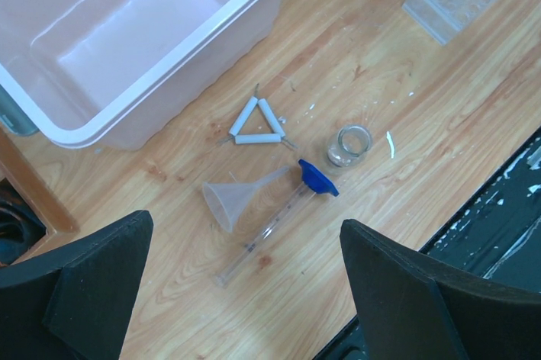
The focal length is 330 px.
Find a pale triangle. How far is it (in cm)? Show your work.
Position in the image: (258, 138)
Opposite edges: (231, 136), (272, 111)
Size in the image = sqrt((272 - 231)^2 + (136 - 111)^2) = 48 px
Actual size ≈ 5.9 cm
Depth = focal length * actual size / size in the image = 330 * 5.9 / 48 = 40.6 cm
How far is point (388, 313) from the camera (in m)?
0.097
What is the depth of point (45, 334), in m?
0.073
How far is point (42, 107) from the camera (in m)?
0.273
